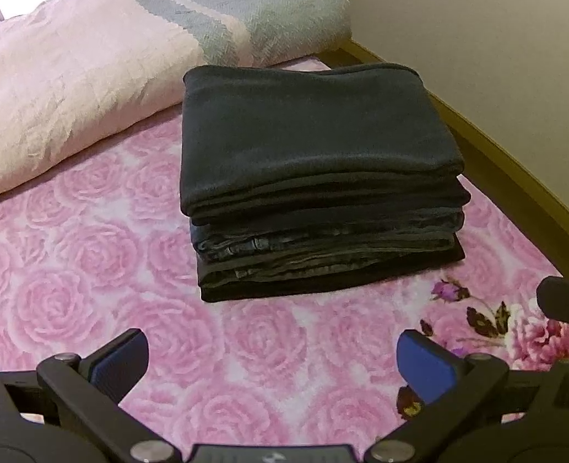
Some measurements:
Q: Which is more close to camera, the surface at [526, 295] or the surface at [549, 240]? Use a full sentence.
A: Comparing how far the surface at [526, 295] and the surface at [549, 240] are from the camera, the nearer is the surface at [526, 295].
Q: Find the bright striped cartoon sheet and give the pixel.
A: I'd need a view that shows the bright striped cartoon sheet, and this one doesn't.
